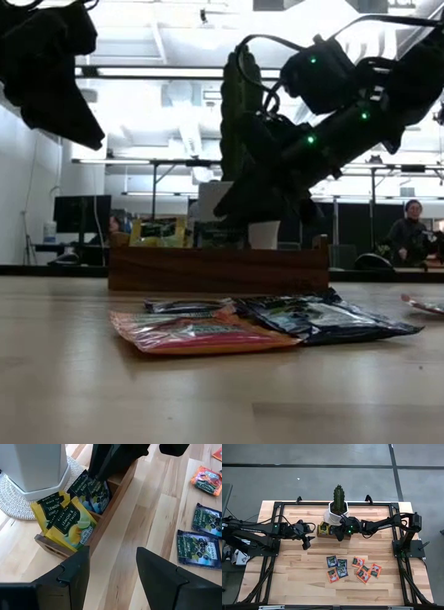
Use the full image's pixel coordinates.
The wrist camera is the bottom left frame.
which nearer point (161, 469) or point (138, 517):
point (138, 517)
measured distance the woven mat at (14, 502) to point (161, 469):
34.1 cm
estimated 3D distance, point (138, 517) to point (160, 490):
9.3 cm
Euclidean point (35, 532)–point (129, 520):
18.0 cm
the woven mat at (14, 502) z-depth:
29.3 cm
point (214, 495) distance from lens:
34.0 cm
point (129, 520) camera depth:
29.8 cm
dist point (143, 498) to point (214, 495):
15.8 cm
